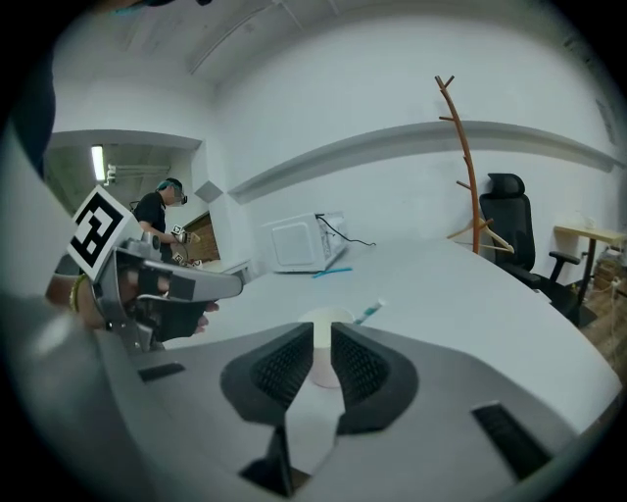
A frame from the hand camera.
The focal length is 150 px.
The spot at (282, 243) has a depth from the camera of 650 millimeters.
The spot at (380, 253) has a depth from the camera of 738 millimeters.
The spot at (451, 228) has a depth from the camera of 802 millimeters.
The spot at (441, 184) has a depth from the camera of 770 millimeters.
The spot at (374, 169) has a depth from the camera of 930 millimeters.
